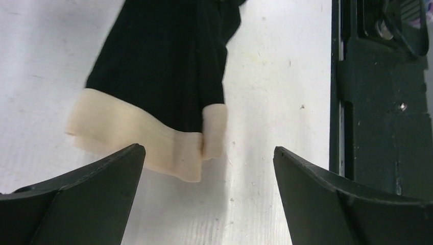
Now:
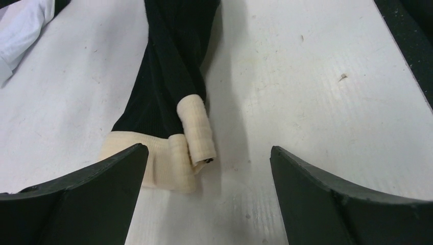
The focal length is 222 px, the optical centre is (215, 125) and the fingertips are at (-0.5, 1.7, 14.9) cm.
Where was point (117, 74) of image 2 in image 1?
out of view
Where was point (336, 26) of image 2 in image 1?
[309, 68]
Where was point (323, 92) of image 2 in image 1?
[290, 112]
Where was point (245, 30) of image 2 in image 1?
[255, 27]
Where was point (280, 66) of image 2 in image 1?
[271, 77]
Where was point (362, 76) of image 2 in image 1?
[310, 112]
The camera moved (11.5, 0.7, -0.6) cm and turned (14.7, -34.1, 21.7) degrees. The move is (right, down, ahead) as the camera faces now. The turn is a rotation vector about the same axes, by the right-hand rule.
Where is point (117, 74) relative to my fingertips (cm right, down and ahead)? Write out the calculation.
Match in image 1: out of view, so can't triangulate
Depth ≈ 26.3 cm
Right of the camera = (x - centre x) * depth / focal length = (117 - 215) * 26.3 / 222 = -11.6 cm
Down from the camera = (y - centre y) * depth / focal length = (74 - 125) * 26.3 / 222 = -6.0 cm
From the fingertips = (right, down, depth) - fingertips = (-11.6, -6.0, 26.3) - (-0.5, 1.7, 14.9) = (-11.1, -7.7, 11.4) cm
Would the fingertips close on that exact spot? no
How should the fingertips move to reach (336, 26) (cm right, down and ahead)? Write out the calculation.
Match in image 1: (309, 68)
Lens distortion: small
Corrected for the turn = (309, 68) rotated by (-14.7, 34.1, -21.7) degrees = (490, 33)
Parallax in x = 490 - 336 = 154 px
Pixels from centre = 490 - 215 = 275 px
Depth = (focal length * move right - pixels from centre * move ahead) / parallax = (222 * 11.5 - 275 * (-0.6)) / 154 = (2553 - (-165)) / 154 = 2718 / 154 = 17.6 cm
Right of the camera ≈ 9.7 cm
Down from the camera ≈ -8.0 cm
From the fingertips = (right, down, depth) - fingertips = (9.7, -8.0, 17.6) - (-0.5, 1.7, 14.9) = (10.2, -9.7, 2.7) cm
Would the fingertips close on that exact spot? no
